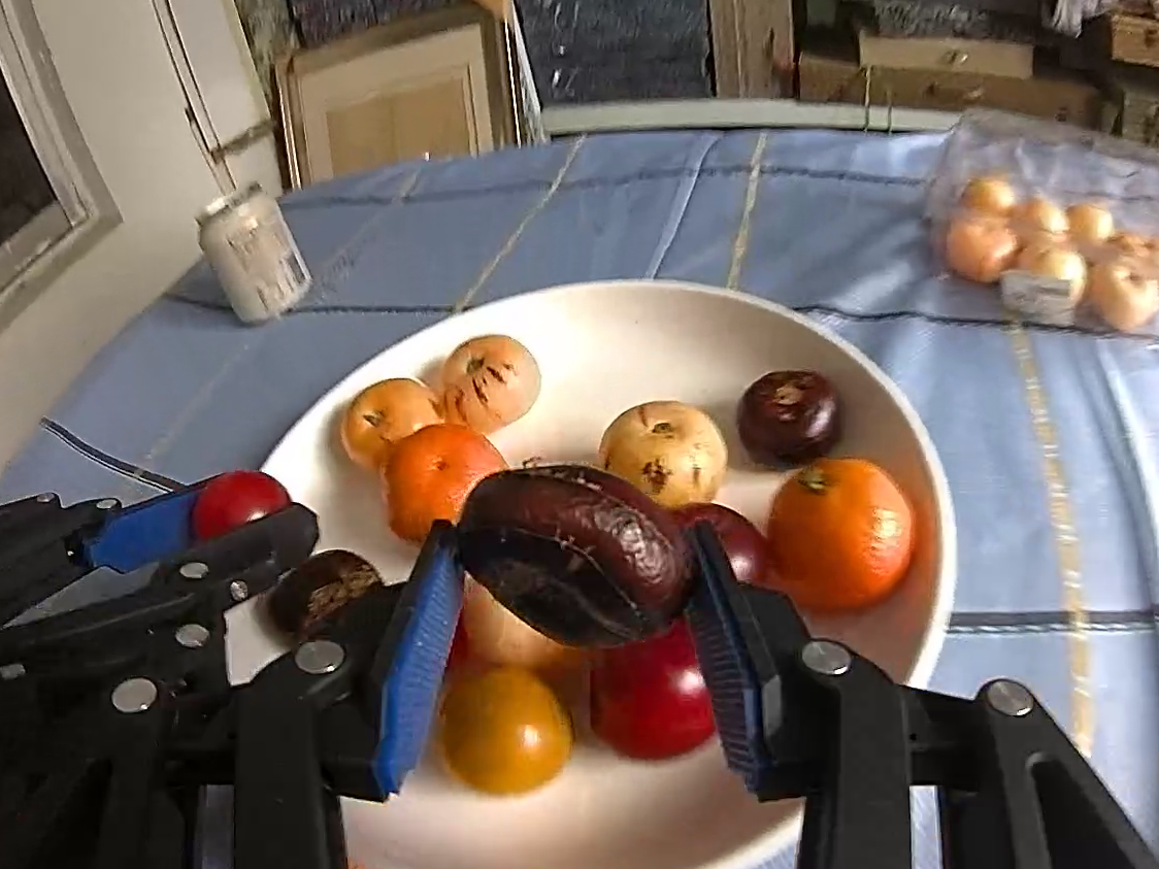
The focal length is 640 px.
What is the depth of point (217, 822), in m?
0.161
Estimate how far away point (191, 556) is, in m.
0.131
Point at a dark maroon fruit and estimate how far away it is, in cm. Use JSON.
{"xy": [788, 415], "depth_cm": 21.8}
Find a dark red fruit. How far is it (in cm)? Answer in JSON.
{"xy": [651, 704], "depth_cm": 14.2}
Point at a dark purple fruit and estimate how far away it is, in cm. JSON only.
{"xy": [576, 550], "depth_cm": 10.4}
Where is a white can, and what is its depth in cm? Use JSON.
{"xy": [250, 248], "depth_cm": 39.0}
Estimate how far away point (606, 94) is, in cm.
124.5
